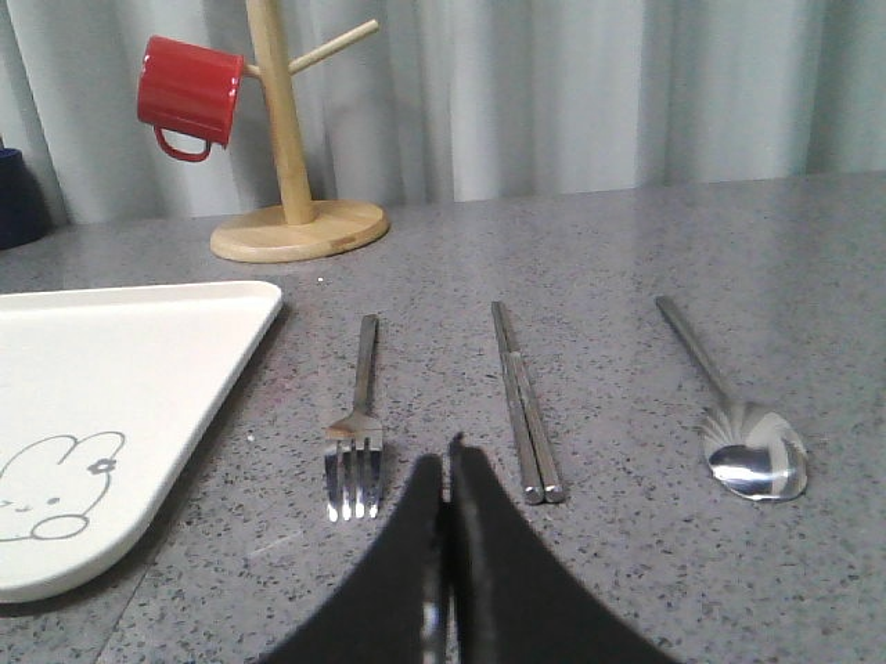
Where does the fork sit laterally compared with the fingertips? I need it in inches. Number only. Use signs: + is left.
1.5
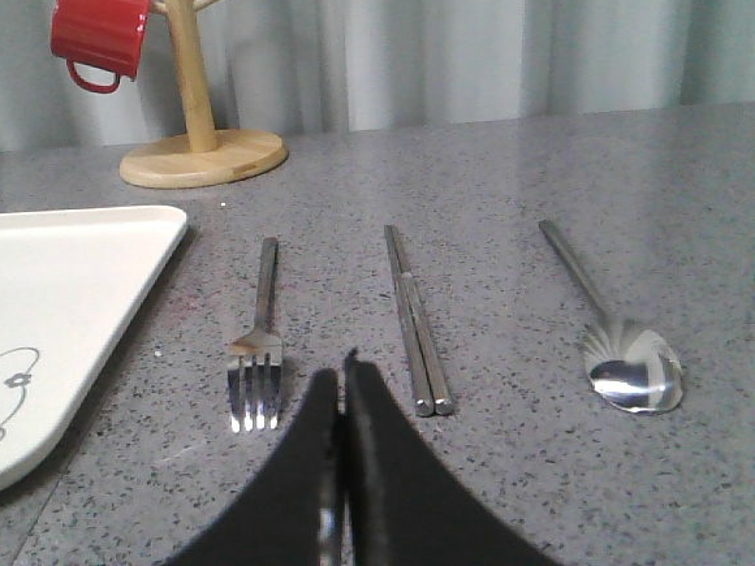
Where does the white plate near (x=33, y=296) sit laterally compared with the fingertips? I need it in inches. Number only. Use signs: + is left.
7.0
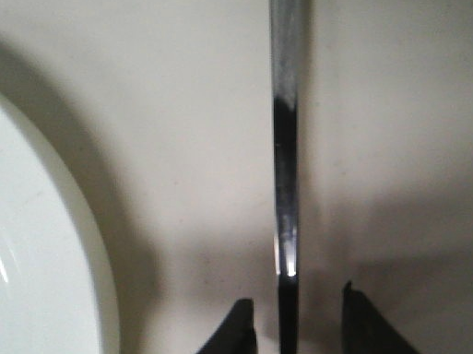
Where does the white plate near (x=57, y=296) sit laterally compared with the fingertips? I need it in inches. Number only. Positive means left.
3.1
